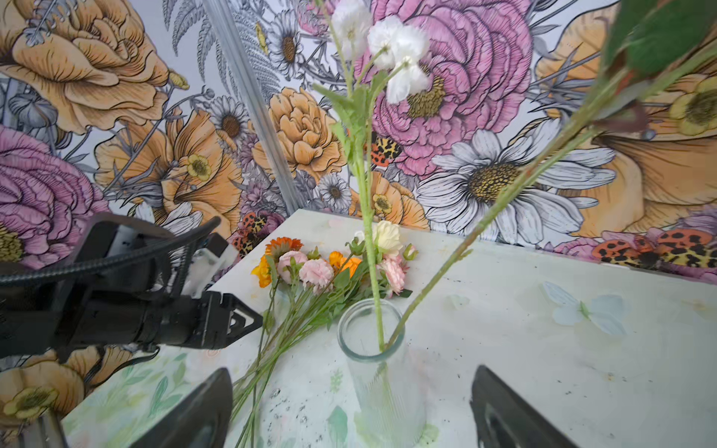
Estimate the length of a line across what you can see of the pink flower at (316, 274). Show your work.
Physical size ≈ 6.6 cm
Edges: (305, 262), (327, 285)
Size in pixels = √((327 - 305)² + (285 - 262)²) = 32 px
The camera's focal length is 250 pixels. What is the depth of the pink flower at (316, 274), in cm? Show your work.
Distance = focal length × physical size / size in pixels = 250 × 6.6 / 32 = 51.6 cm
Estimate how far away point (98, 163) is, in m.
0.500
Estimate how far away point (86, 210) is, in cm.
49.7
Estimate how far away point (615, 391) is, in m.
0.325
